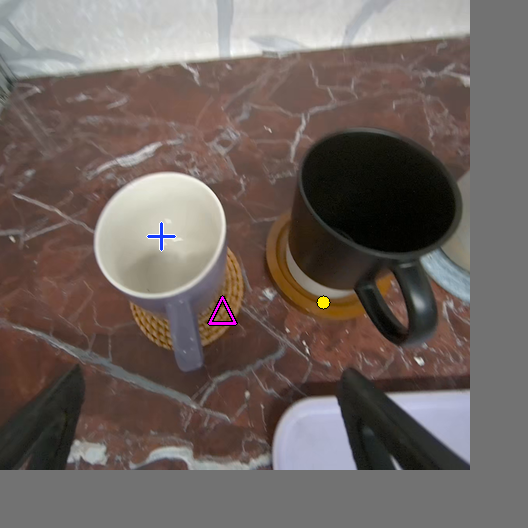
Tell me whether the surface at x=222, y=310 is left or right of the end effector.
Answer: right
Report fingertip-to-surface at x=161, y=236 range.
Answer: ~15.8 cm
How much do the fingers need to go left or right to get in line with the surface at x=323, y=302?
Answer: 9.8 cm to the right
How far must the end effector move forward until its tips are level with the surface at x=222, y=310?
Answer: ~11.9 cm
